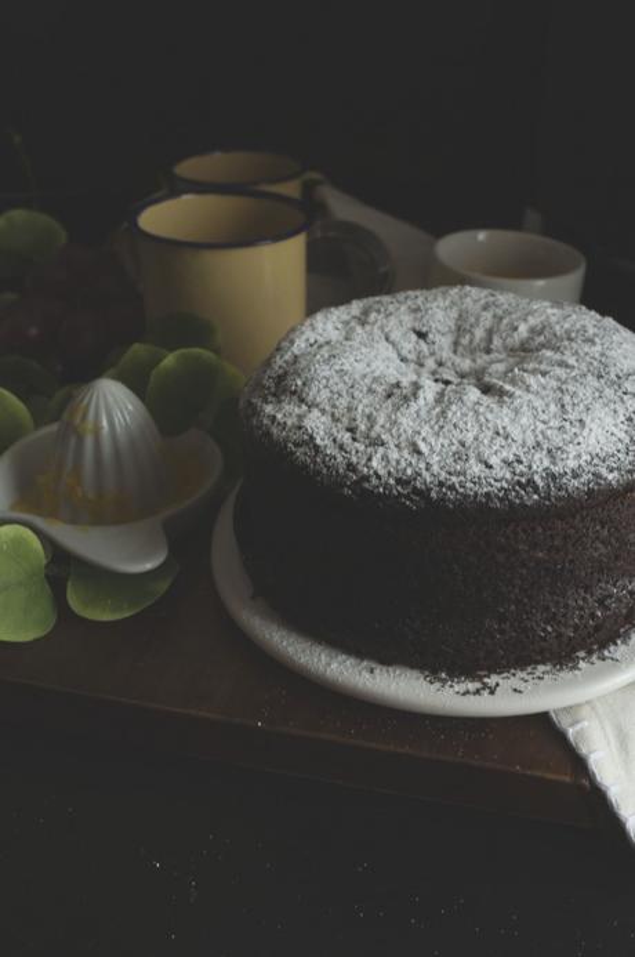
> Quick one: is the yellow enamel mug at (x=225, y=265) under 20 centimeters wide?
yes
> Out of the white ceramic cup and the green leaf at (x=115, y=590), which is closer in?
green leaf
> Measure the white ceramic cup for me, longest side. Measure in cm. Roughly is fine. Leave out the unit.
9
